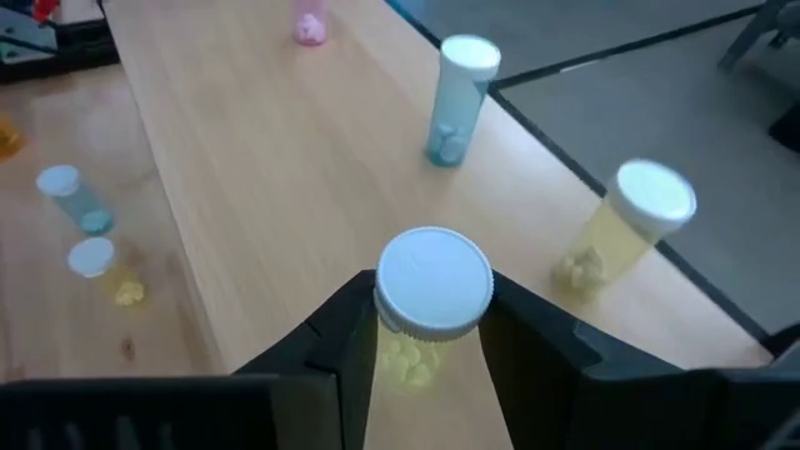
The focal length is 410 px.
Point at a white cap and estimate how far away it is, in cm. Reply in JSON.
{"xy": [434, 281], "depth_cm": 8.7}
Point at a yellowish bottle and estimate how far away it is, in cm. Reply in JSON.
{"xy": [648, 205], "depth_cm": 12.9}
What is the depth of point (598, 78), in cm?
217.3
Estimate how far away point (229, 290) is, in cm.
16.6
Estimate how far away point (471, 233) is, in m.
0.194
